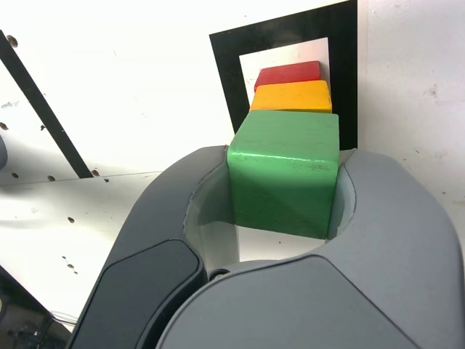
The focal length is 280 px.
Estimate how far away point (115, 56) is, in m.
0.224
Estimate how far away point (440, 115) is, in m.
0.200
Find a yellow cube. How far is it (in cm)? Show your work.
Position in the image: (307, 96)
Edge pixels: (254, 96), (329, 96)
Size in the image = 329 − 254 = 75 px
Actual size ≈ 4.0 cm
Depth = focal length × actual size / size in the image = 280 × 4.0 / 75 = 14.9 cm
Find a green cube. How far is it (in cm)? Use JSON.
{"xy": [283, 153], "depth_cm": 9.8}
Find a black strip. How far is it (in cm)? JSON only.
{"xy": [15, 65], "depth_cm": 24.7}
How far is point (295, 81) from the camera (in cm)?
17.1
